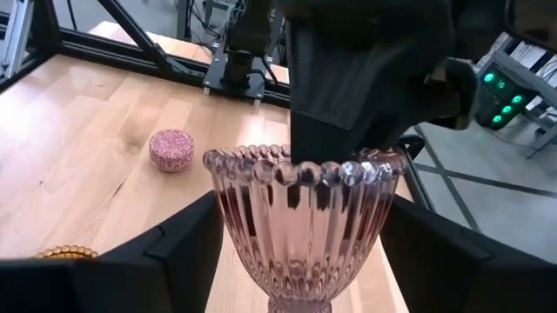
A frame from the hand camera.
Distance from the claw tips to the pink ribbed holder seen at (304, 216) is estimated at 3.2 cm.
